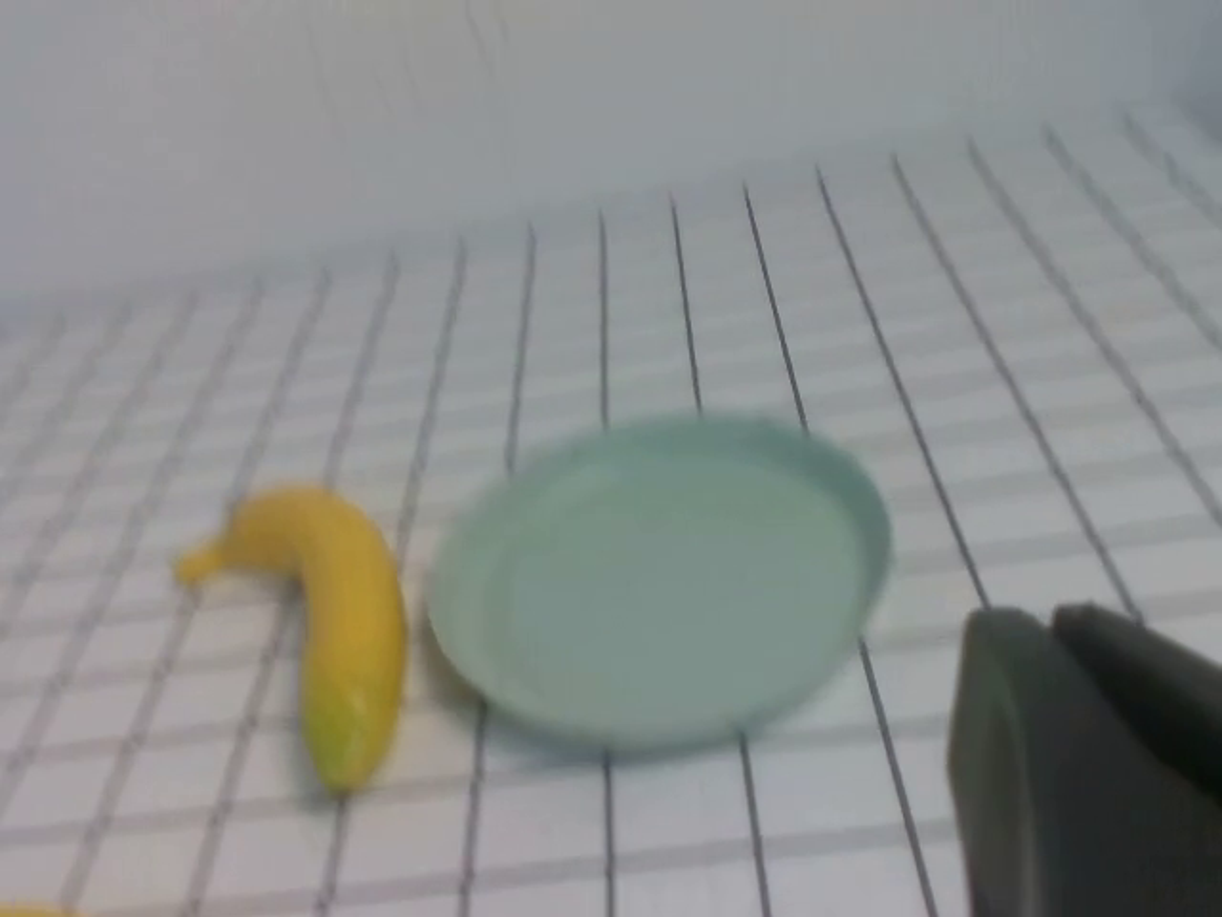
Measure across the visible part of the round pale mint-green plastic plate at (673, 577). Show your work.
Actual size ~ 17.3 cm
Opposite edges: (429, 612), (890, 556)
Apparent size = sqrt((890 - 429)**2 + (612 - 556)**2) = 464 px
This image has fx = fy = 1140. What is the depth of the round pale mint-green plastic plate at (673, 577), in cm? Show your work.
Distance = focal length * actual size / apparent size = 1140 * 17.3 / 464 = 42.5 cm
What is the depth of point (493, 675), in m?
0.423
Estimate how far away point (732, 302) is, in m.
0.605
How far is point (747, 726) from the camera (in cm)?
38.1
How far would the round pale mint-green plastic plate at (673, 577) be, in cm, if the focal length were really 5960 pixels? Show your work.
Distance = focal length * actual size / apparent size = 5960 * 17.3 / 464 = 222.2 cm
